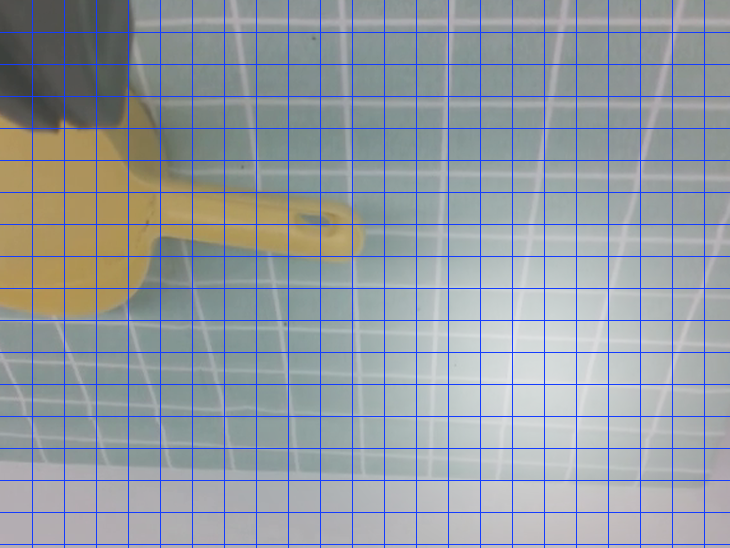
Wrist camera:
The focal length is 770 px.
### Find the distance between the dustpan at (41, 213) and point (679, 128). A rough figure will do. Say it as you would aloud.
three hundred fifty-nine millimetres

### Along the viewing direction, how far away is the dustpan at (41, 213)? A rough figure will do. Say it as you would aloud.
four hundred fifty-eight millimetres

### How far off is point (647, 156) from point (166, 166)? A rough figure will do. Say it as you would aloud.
two hundred fifty-six millimetres

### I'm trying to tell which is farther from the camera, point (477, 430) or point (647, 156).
point (477, 430)

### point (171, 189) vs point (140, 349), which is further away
point (140, 349)

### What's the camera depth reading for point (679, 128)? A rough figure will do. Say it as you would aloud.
three hundred ninety-four millimetres

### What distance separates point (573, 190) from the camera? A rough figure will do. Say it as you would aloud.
four hundred twenty-four millimetres

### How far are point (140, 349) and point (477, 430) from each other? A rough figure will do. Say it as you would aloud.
two hundred fifty millimetres

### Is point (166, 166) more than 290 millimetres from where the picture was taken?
yes

